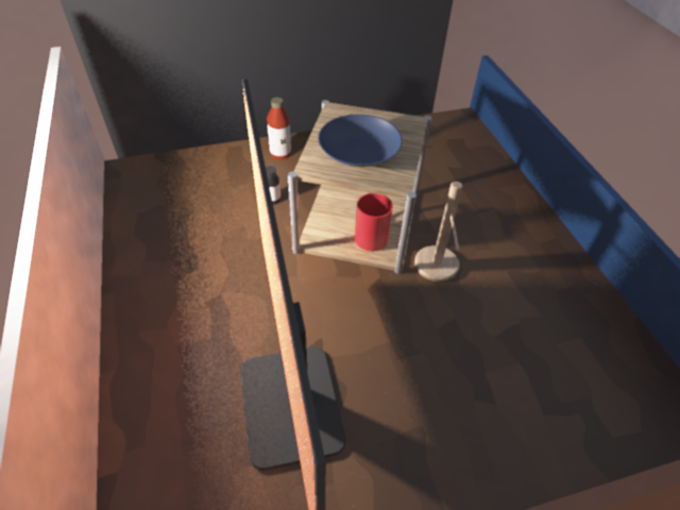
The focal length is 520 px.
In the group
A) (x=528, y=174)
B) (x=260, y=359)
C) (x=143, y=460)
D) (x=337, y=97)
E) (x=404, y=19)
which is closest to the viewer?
(x=143, y=460)

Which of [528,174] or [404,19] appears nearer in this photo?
[528,174]

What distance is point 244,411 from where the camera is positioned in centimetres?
95.0

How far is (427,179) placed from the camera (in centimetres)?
141.2

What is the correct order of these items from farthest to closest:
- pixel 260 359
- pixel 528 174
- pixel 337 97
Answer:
1. pixel 337 97
2. pixel 528 174
3. pixel 260 359

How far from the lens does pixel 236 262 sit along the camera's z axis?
1.196 m

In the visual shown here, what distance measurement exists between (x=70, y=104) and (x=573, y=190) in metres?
1.197

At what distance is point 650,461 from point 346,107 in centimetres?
93.6

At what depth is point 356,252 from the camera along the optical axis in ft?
3.970

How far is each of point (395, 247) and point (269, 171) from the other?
0.358m

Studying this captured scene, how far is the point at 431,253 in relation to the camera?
1213 mm

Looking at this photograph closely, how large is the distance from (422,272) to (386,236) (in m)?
0.117

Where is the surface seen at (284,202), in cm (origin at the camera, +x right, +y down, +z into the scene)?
(-14.4, -13.6, 133.6)

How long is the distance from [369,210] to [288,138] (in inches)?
13.98

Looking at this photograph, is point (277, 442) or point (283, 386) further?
point (283, 386)

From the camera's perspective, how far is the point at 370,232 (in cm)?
116.5

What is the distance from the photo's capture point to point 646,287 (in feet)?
3.561

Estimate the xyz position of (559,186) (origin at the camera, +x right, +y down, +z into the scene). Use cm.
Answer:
(55.1, -17.2, 130.0)

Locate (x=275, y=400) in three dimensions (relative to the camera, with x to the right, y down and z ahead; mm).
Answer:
(-120, 270, 965)

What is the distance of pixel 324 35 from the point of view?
5.384 ft

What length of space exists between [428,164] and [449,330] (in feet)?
1.818

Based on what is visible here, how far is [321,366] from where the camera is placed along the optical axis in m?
1.014
